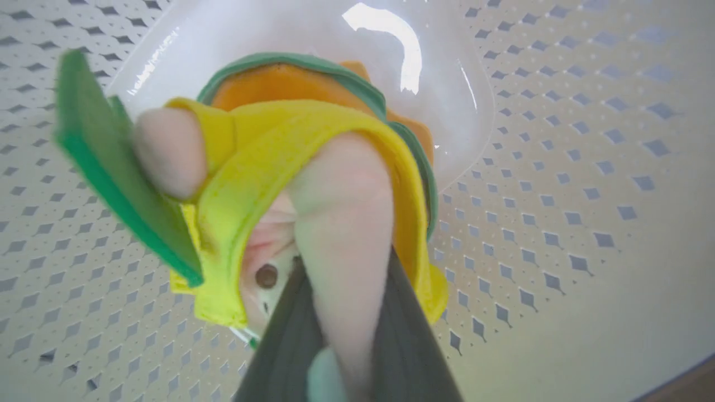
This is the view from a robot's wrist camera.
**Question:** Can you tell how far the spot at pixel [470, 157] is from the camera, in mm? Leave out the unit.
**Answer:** 183

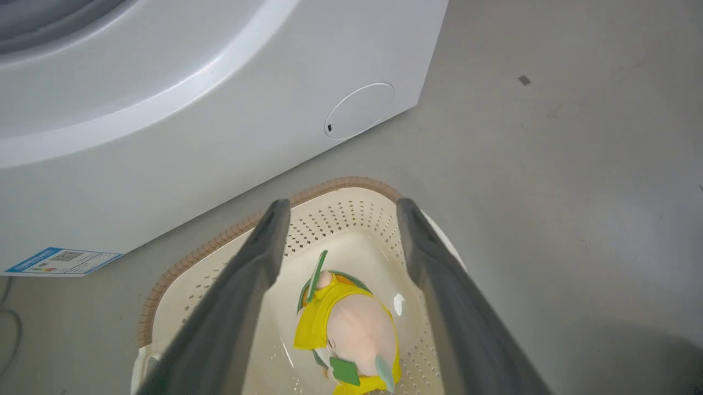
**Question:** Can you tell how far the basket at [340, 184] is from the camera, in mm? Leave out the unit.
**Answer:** 290

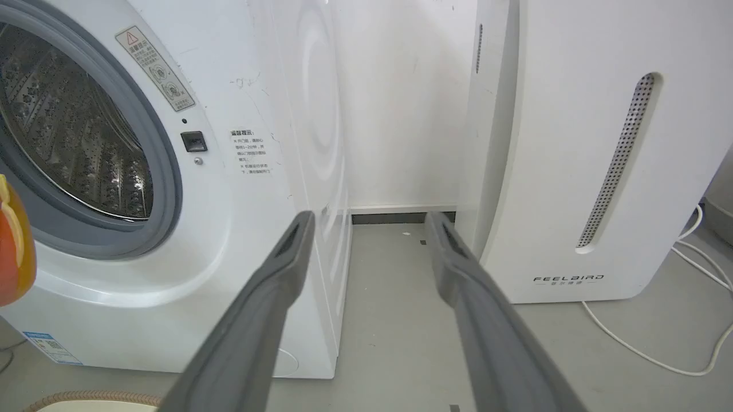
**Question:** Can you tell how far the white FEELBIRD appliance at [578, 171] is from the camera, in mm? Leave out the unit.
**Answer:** 440

